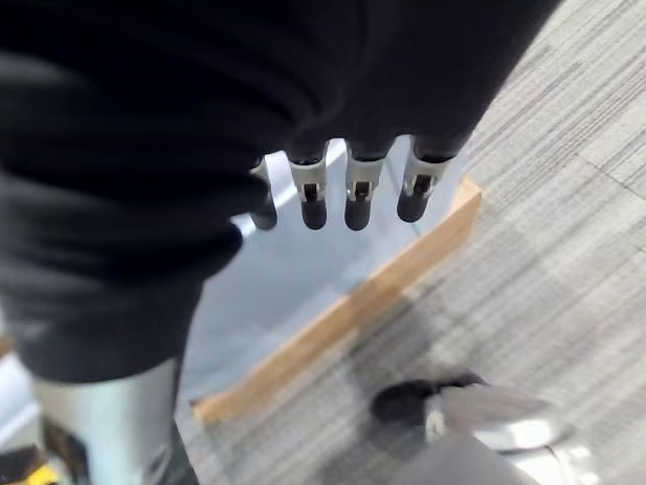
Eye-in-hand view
Would you say the point at <458, 331> or the point at <435, 223> is farther from the camera? -> Of the point at <458, 331> and the point at <435, 223>, the more distant from the viewpoint is the point at <458, 331>.
Range to the point at <139, 413>? -> Along the camera's viewing axis, the point at <139, 413> is 0.107 m out.
Need to know the nearer one: the point at <354, 100> or the point at <422, 302>. -> The point at <354, 100> and the point at <422, 302> differ in depth, and the closer of them is the point at <354, 100>.
What is the Euclidean distance between the point at <458, 331> and the point at <435, 223>? -> In the real scene, the point at <458, 331> and the point at <435, 223> are separated by 0.218 m, point to point.
Give me the range from the camera to the point at <511, 304>. -> Measured from the camera, the point at <511, 304> is 0.549 m away.
